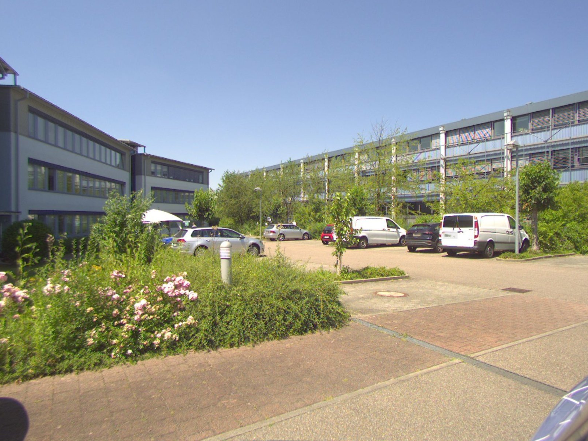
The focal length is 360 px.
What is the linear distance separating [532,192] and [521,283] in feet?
26.2

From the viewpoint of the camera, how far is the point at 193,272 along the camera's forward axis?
6.28 meters

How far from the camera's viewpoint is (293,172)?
46.1m

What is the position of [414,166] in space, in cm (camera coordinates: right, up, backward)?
(1253, 538, -3825)

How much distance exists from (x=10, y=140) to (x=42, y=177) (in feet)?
13.1

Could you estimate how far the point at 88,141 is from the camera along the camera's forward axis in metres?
31.2

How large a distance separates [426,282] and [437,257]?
661cm

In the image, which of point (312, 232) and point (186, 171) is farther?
point (186, 171)

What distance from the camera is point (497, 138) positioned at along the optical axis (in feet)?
103

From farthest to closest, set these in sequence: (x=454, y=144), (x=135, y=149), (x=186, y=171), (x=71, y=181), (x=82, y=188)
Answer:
(x=186, y=171) → (x=135, y=149) → (x=454, y=144) → (x=82, y=188) → (x=71, y=181)

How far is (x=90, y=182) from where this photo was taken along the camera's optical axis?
108ft

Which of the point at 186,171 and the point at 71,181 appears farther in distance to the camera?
the point at 186,171

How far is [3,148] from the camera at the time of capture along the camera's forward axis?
68.3 feet

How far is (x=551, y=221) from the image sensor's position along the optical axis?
19538 millimetres

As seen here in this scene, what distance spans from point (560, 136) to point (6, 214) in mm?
36901

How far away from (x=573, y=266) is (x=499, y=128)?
23294 mm

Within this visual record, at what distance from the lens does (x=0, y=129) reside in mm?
20754

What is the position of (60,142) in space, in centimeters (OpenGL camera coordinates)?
(-1781, 572, -2715)

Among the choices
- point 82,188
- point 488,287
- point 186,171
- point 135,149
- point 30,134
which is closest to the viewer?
point 488,287

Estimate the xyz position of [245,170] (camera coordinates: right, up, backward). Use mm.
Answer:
(-8361, 8171, -61991)

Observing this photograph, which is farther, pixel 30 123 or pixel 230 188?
pixel 230 188

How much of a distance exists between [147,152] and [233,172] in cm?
1095

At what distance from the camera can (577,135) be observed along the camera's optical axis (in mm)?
26154
